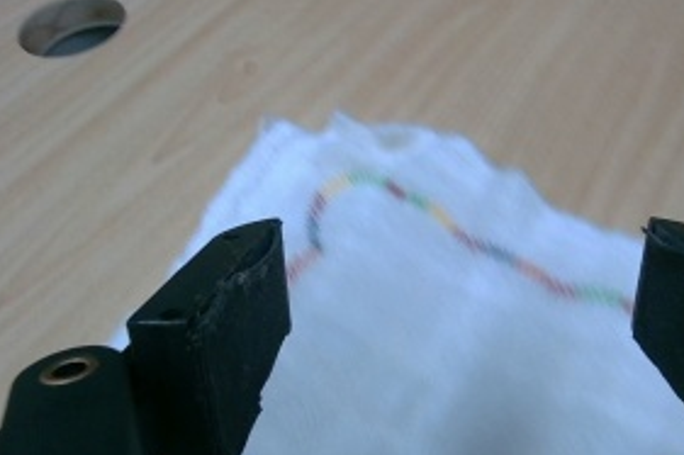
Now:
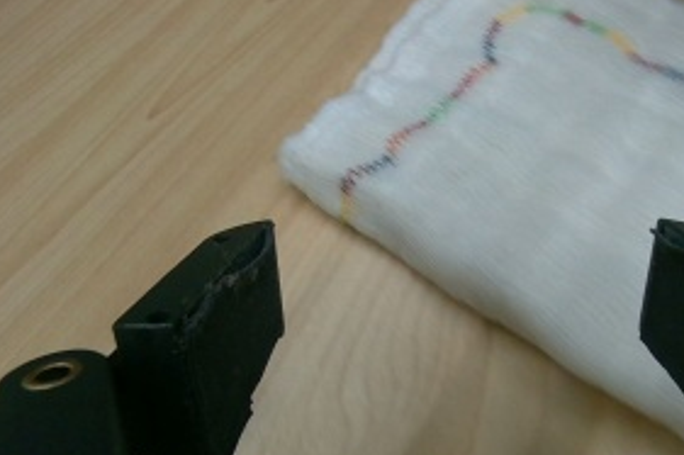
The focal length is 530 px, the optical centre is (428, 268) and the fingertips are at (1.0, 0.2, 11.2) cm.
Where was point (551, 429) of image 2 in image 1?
out of view
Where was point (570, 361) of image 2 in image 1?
out of view
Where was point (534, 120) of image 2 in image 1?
[366, 327]
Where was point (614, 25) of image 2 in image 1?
[435, 197]
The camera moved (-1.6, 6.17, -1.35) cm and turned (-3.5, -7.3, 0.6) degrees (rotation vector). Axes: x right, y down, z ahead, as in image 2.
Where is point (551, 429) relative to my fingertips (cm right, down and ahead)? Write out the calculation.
Match in image 1: out of view, so can't triangulate
Estimated depth ≈ 13.4 cm
Right of the camera = (x − centre x) × depth / focal length = (551 − 428) × 13.4 / 530 = 3.1 cm
Down from the camera = (y − centre y) × depth / focal length = (429 − 268) × 13.4 / 530 = 4.1 cm
Offset = (right, down, depth) − fingertips = (3.1, 4.1, 13.4) − (1.0, 0.2, 11.2) = (2.1, 3.9, 2.2) cm
Is that point where the fingertips would close? no
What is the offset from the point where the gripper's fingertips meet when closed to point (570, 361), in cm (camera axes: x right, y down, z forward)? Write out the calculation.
Match in image 1: out of view, so can't triangulate
Estimated depth ≈ 14.1 cm
Right of the camera = (x − centre x) × depth / focal length = (570 − 428) × 14.1 / 530 = 3.8 cm
Down from the camera = (y − centre y) × depth / focal length = (361 − 268) × 14.1 / 530 = 2.5 cm
Offset = (right, down, depth) − fingertips = (3.8, 2.5, 14.1) − (1.0, 0.2, 11.2) = (2.8, 2.3, 2.9) cm
Is that point where the fingertips would close? no
